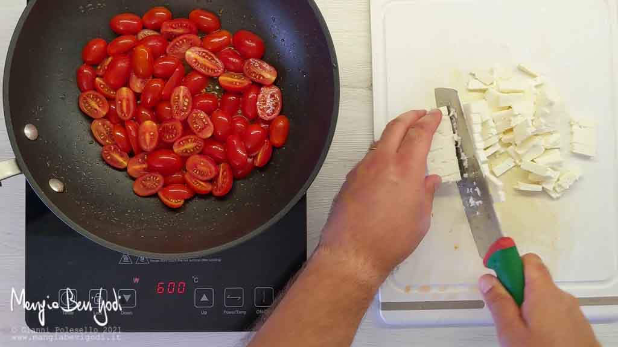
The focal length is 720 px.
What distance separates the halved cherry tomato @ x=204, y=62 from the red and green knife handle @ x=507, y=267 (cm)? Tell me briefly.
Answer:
approx 34.3 cm
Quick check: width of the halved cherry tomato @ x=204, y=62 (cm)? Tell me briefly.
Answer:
2.3 cm wide.
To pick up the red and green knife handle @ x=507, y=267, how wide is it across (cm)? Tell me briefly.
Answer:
I'd say 3.0 cm.
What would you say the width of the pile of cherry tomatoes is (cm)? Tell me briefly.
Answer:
About 20.9 cm across.
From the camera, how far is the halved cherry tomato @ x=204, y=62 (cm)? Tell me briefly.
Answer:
70.6 cm.
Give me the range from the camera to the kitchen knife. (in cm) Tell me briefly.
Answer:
It's roughly 68.8 cm from the lens.
